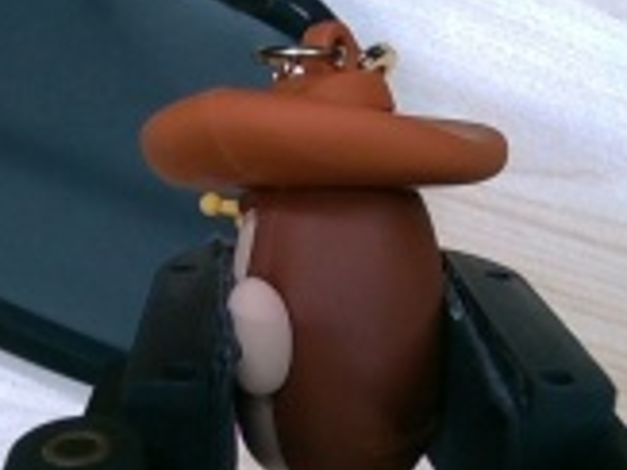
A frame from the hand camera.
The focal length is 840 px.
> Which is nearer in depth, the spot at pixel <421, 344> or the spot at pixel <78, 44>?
The spot at pixel <421, 344>.
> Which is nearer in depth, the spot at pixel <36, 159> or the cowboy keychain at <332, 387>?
The cowboy keychain at <332, 387>.
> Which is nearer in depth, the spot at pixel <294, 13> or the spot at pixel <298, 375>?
The spot at pixel <298, 375>.
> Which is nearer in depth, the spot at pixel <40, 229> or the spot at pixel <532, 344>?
The spot at pixel <532, 344>.
